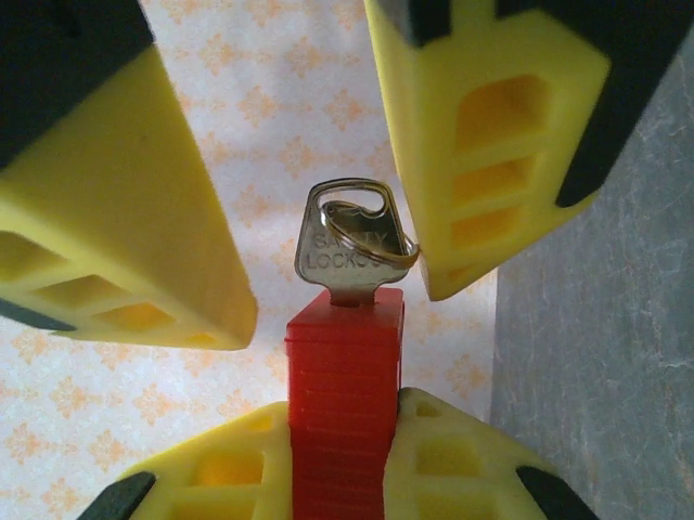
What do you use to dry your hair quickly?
A hair dryer
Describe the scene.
Yellow gripper fingers with dark parts surround a red plastic object with a metal key in its end. The key has a small ring through it and stamped lettering. Behind them are a pale surface with an orange floral pattern and a scuffed grey area on the right.
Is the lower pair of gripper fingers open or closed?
Closed on the red object
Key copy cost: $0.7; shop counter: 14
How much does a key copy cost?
A key copy costs $0.7.
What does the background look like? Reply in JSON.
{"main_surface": "pale with orange floral pattern", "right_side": "scuffed grey surface"}
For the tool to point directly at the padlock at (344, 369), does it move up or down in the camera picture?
up
